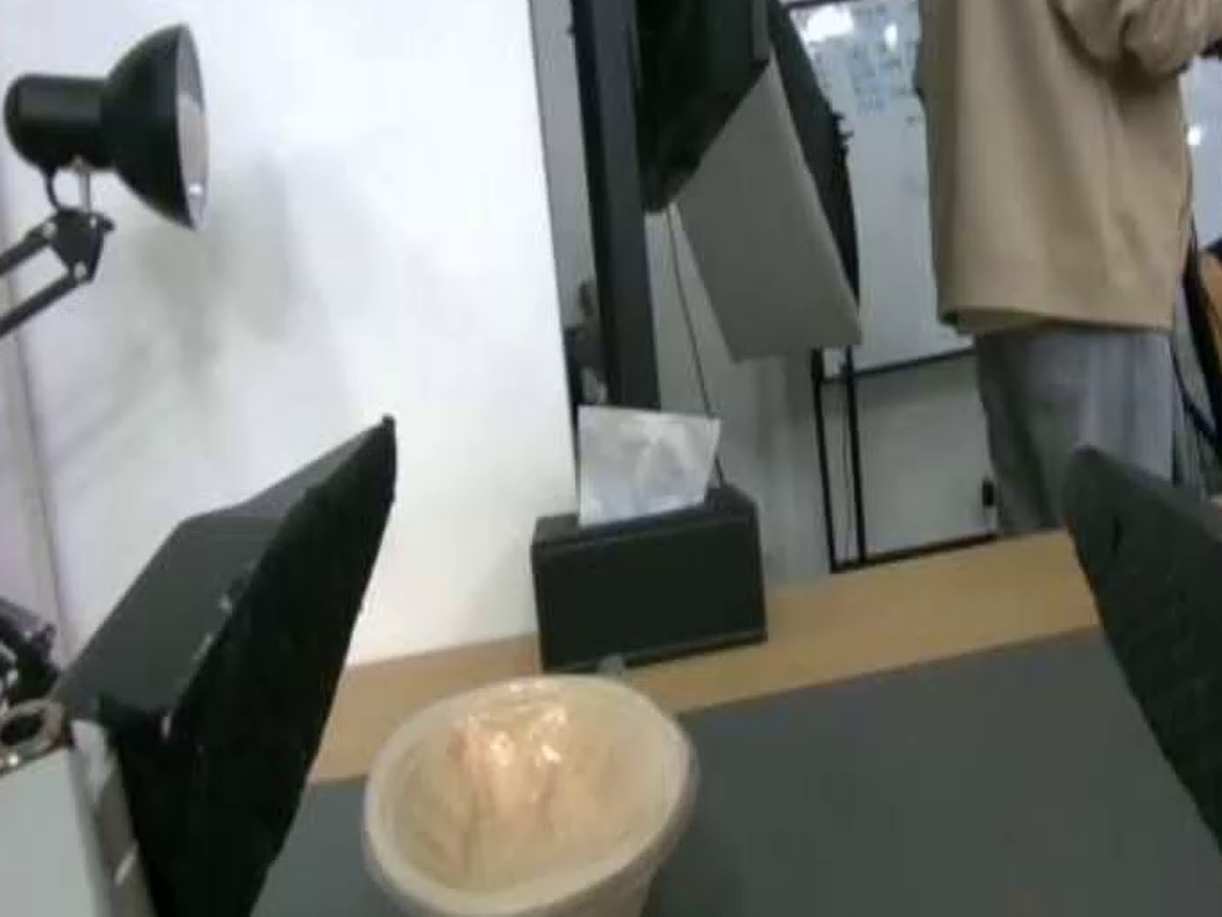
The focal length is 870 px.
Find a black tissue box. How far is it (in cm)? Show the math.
Location: (658, 587)
Edge pixels: (536, 602), (759, 561)
Size in the image = √((759 - 536)² + (602 - 561)²) = 227 px
Actual size ≈ 19.5 cm
Distance from the camera = focal length · actual size / size in the image = 870 · 19.5 / 227 = 74.7 cm
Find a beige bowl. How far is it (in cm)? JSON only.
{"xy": [527, 807], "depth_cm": 47.9}
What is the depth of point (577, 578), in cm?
74.5
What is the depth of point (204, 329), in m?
0.87
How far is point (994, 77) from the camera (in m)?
1.28
